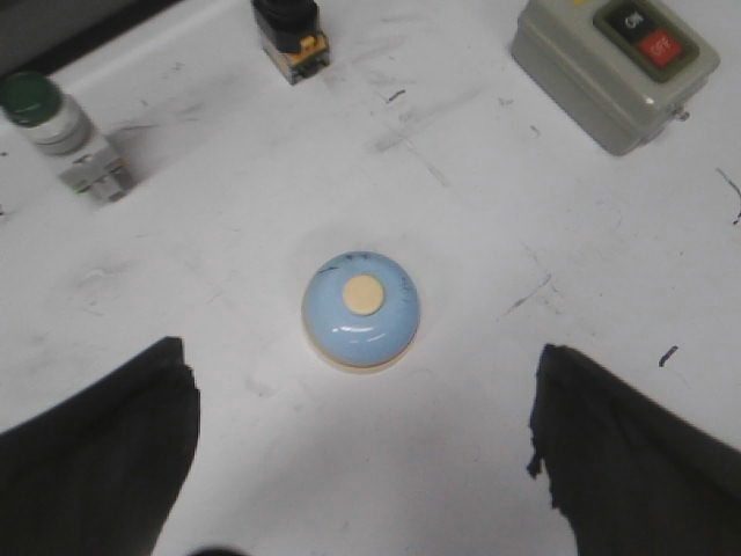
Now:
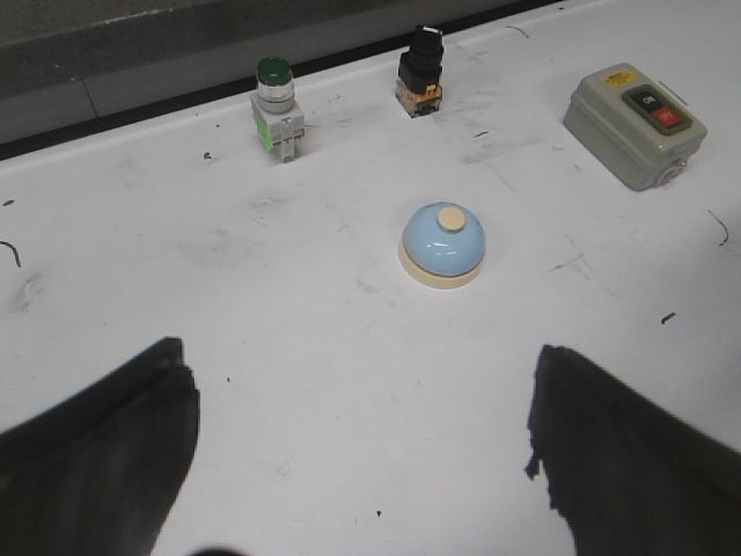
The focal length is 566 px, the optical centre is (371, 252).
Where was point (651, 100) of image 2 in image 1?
[637, 20]
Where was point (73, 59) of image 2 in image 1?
out of view
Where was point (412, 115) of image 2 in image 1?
[292, 80]
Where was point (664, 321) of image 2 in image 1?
[662, 362]
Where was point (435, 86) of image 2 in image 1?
[314, 37]
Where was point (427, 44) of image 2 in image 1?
out of view
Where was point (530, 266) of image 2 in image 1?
[481, 309]
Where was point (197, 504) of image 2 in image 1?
out of view
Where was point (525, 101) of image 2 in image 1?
[454, 24]
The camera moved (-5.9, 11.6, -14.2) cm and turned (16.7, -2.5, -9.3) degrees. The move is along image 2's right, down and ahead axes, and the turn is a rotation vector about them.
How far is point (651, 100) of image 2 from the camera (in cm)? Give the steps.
In image 1: (637, 20)
Lens distortion: small
Corrected for the turn = (637, 20) rotated by (-16.7, 2.5, 9.3) degrees = (670, 238)
Parallax in y = 238 - 100 = 138 px
Pixels from centre = 238 - 252 = -14 px
Depth = (focal length * move down - pixels from centre * move ahead) / parallax = (566 * 11.6 - (-14) * (-14.2)) / 138 = (6565.6 - 198.8) / 138 = 6366.8 / 138 = 46.1 cm
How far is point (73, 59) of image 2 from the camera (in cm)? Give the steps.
In image 1: out of view, so can't triangulate
Depth: about 40.2 cm
